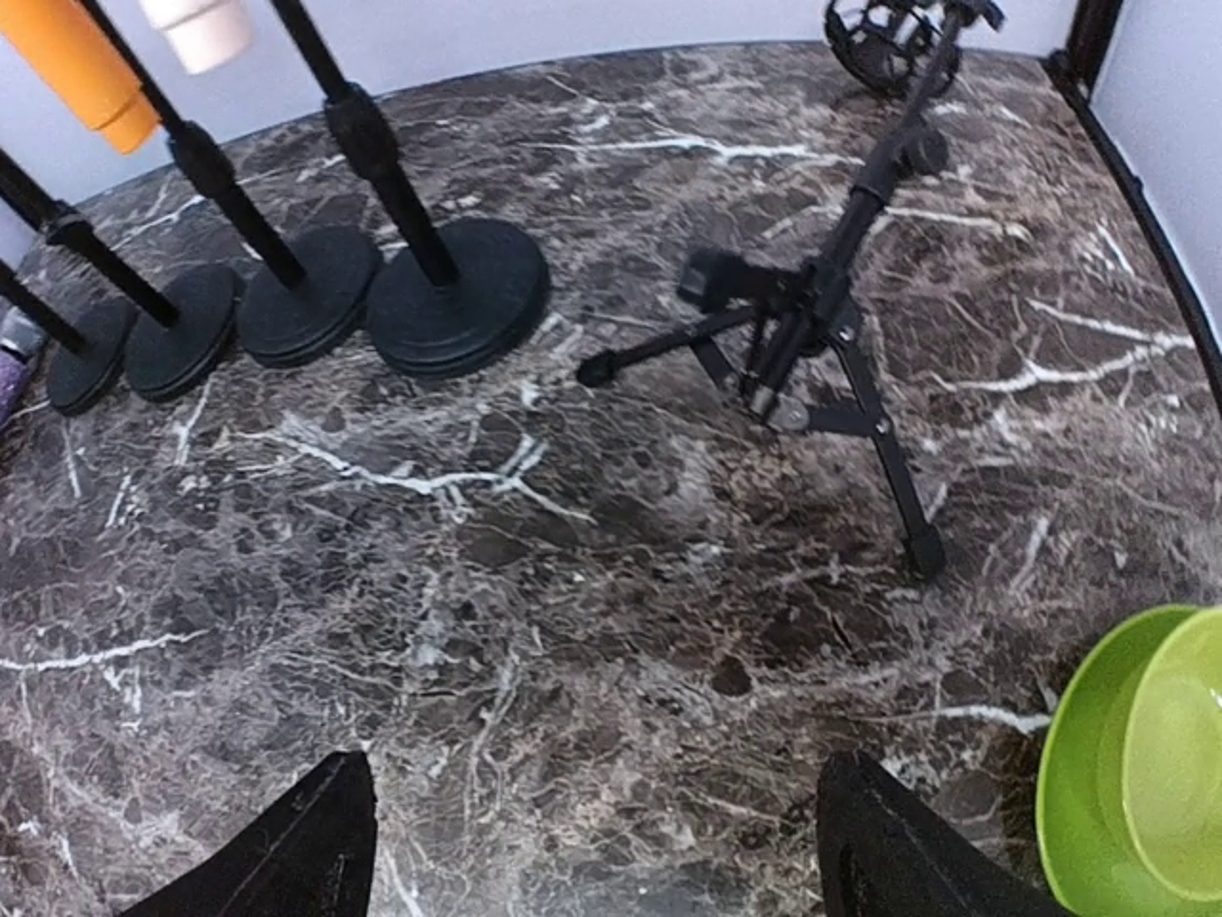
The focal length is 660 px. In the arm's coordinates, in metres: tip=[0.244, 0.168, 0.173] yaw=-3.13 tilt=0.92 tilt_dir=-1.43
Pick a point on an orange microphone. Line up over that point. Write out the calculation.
Orange microphone: pixel (121, 123)
Where the gripper would land: (668, 771)
Gap right in the picture ≈ -0.202 m
Gap up in the picture ≈ 0.226 m
Picture right, in the arm's axes = (cos(yaw), sin(yaw)) = (cos(-3.13), sin(-3.13)) = (-1.000, -0.012)
Picture up, in the arm's axes = (-sin(yaw), cos(yaw)) = (0.012, -1.000)
Move = gap right × picture right + gap up × picture up = -0.202 × (-1.000, -0.012) + 0.226 × (0.012, -1.000) = (0.205, -0.224) m
New position = tip + move = (0.244, 0.168) + (0.205, -0.224) = (0.449, -0.056) m
Distance to move = √(0.205² + (-0.224)²) = 0.304 m
Lined up already (within 0.02 m)? 0.304 ≥ 0.02, so no
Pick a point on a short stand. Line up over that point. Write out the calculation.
Short stand: pixel (461, 297)
Where the gripper would land: (668, 771)
Gap right in the picture ≈ -0.099 m
Gap up in the picture ≈ 0.236 m
Picture right, in the arm's axes = (cos(yaw), sin(yaw)) = (cos(-3.13), sin(-3.13)) = (-1.000, -0.012)
Picture up, in the arm's axes = (-sin(yaw), cos(yaw)) = (0.012, -1.000)
Move = gap right × picture right + gap up × picture up = -0.099 × (-1.000, -0.012) + 0.236 × (0.012, -1.000) = (0.102, -0.235) m
New position = tip + move = (0.244, 0.168) + (0.102, -0.235) = (0.346, -0.067) m
Distance to move = √(0.102² + (-0.235)²) = 0.256 m
Lined up already (within 0.02 m)? 0.256 ≥ 0.02, so no
